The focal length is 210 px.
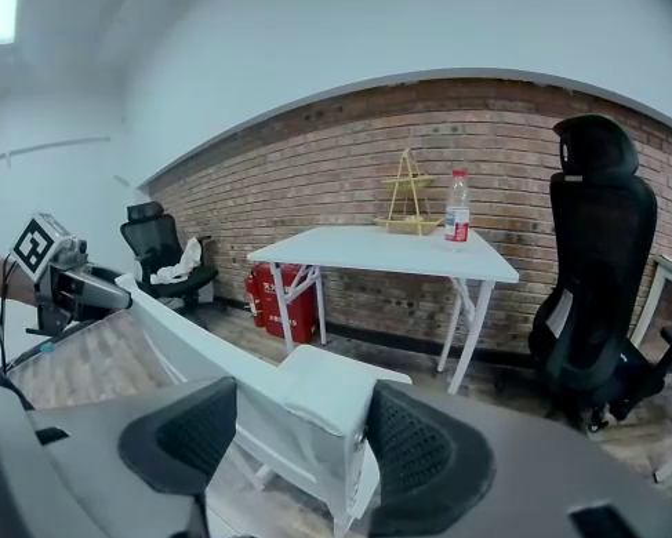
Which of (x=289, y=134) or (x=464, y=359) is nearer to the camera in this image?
(x=464, y=359)

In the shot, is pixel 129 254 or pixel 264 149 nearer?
pixel 264 149

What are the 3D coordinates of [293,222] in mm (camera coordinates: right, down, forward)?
(-259, -289, 1266)

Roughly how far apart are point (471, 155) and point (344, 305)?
1.044 meters

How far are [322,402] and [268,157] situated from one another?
4.568 feet

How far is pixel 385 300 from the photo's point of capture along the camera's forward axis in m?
1.201

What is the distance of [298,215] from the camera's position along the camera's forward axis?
123.8 cm

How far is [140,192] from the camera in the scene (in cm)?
183.9

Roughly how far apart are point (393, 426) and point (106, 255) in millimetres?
3006

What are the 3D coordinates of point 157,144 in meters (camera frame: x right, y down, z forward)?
(-1.576, -1.196, 1.355)

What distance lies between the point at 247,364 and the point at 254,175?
1426 millimetres

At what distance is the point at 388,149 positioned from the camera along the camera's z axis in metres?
0.940

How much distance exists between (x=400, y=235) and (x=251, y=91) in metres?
1.120

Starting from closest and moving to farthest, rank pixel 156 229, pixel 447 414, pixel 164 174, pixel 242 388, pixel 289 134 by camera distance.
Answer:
1. pixel 447 414
2. pixel 242 388
3. pixel 289 134
4. pixel 156 229
5. pixel 164 174

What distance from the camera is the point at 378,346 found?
1.284 m

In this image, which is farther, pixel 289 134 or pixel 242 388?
pixel 289 134

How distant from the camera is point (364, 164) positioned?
3.293 ft

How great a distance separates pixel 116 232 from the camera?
5.400 feet

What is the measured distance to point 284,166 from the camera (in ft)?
3.814

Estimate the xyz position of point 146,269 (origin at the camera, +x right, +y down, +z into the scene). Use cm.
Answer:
(-142.7, -1.1, 121.3)

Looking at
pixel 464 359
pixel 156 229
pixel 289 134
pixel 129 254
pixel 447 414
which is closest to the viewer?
pixel 447 414

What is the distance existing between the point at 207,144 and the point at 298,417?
1748mm

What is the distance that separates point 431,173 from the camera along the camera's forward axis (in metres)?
0.906
